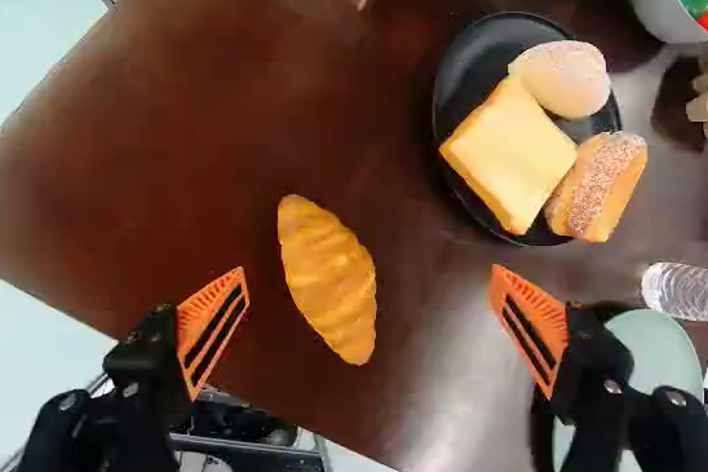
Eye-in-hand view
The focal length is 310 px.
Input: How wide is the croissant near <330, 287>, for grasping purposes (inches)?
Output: Approximately 2.6 in.
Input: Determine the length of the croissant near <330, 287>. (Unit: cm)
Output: Approximately 12.3 cm.
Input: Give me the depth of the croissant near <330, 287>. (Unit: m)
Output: Approximately 0.223 m.
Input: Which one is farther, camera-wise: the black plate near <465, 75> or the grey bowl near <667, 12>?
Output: The grey bowl.
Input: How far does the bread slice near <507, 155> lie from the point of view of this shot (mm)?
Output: Approximately 284 mm.
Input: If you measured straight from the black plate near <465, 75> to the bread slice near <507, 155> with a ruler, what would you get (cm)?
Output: Approximately 9.6 cm.
